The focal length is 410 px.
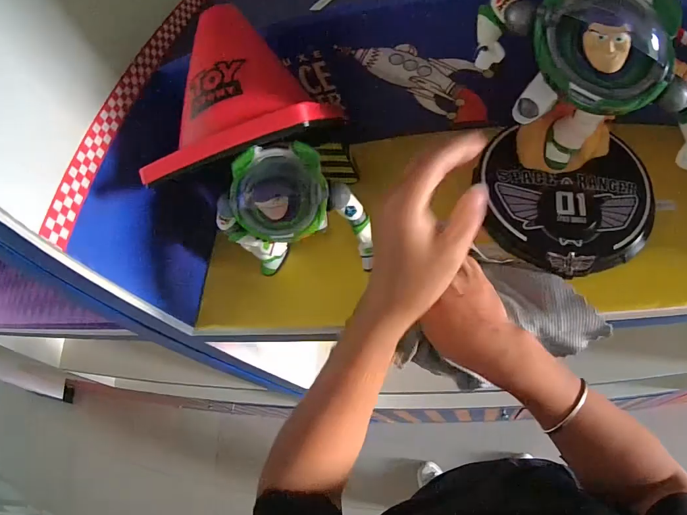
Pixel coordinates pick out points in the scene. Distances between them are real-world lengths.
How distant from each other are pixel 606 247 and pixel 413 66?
275mm

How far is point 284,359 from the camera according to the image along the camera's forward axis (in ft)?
2.198

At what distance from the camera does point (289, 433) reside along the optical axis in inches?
12.92

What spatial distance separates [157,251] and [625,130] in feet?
1.851

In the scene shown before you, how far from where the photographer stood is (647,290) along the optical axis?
315 mm

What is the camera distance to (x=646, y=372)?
0.682m

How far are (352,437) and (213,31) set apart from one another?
1.199 feet

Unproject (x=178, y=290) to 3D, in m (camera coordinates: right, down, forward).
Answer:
(-0.202, 0.036, 0.468)

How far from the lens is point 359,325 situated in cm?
28.9

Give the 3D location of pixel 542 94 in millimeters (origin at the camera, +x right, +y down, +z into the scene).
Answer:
(147, -129, 268)

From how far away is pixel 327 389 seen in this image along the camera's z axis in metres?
0.308

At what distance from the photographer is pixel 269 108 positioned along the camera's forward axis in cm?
27.4

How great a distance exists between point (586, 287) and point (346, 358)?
0.236 metres

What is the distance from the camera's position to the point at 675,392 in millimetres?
781

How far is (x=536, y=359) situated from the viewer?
303 mm

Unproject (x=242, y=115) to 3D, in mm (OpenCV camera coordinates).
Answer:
(-75, -103, 278)
